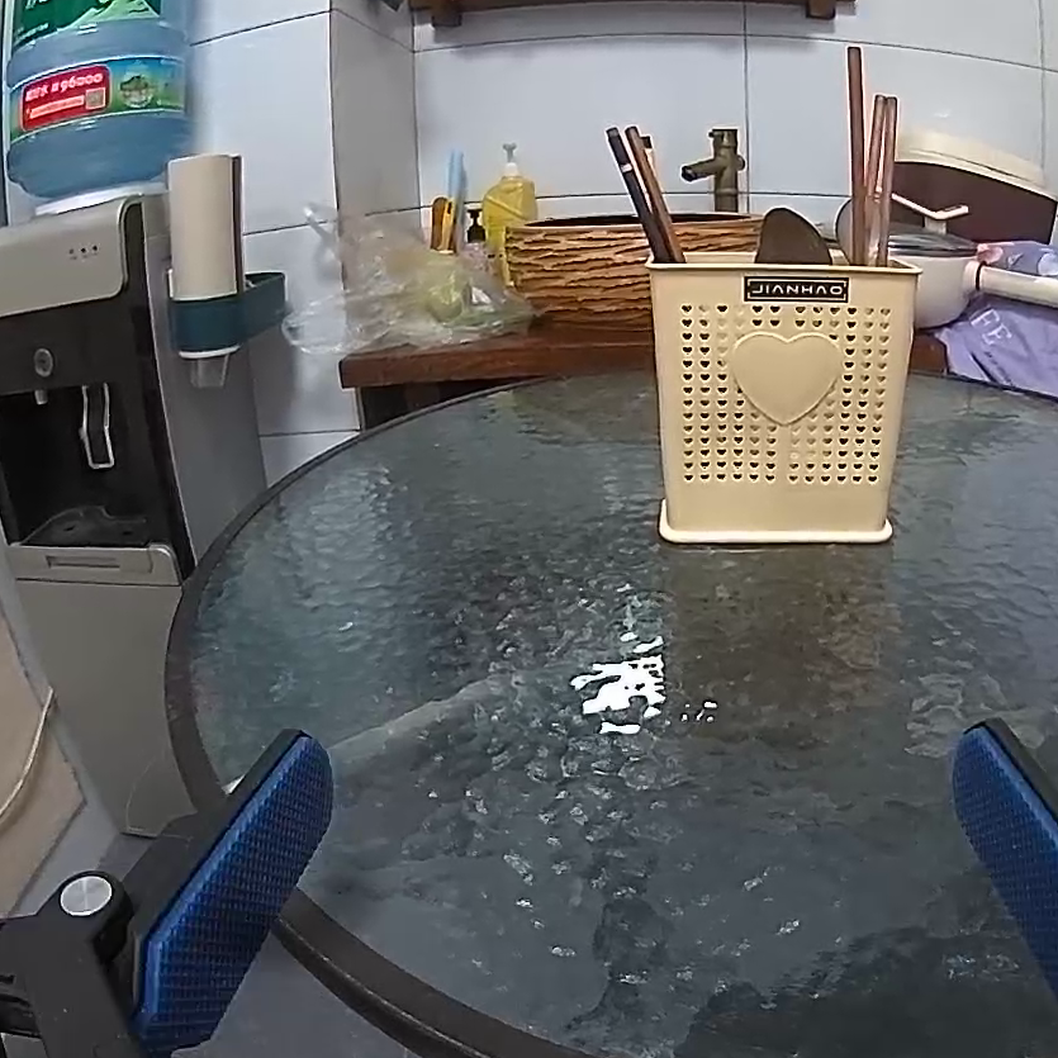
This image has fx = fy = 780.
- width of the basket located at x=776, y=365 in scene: 13 cm
